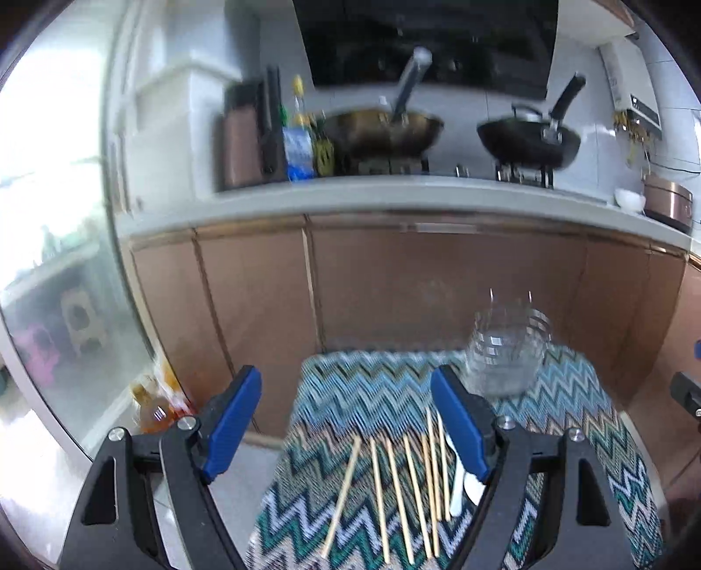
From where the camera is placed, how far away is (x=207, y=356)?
639 mm

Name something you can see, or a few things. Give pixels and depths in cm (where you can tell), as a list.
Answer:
- zigzag-patterned cloth (350, 394): 43.9 cm
- kitchen counter (394, 193): 40.5 cm
- clear wire-framed holder (506, 350)

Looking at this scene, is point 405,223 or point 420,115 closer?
point 405,223

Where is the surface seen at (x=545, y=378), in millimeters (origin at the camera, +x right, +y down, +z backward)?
(374, 157, -388)

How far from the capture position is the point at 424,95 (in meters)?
0.75

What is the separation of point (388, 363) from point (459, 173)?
42.2cm

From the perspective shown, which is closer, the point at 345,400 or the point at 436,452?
the point at 436,452

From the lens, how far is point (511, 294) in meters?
0.45

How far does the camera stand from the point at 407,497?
0.26 metres

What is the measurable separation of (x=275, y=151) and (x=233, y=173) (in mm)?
98

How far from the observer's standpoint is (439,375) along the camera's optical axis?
105 mm

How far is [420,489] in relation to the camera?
0.27 meters

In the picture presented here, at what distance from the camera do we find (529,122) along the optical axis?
0.41 m

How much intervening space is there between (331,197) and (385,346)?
0.31 meters

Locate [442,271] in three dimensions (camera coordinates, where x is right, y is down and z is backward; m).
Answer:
(0.168, -0.042, -0.455)

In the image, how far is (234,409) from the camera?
3.32 inches

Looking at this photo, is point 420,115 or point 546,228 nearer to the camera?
point 546,228

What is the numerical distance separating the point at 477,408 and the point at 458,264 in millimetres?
406
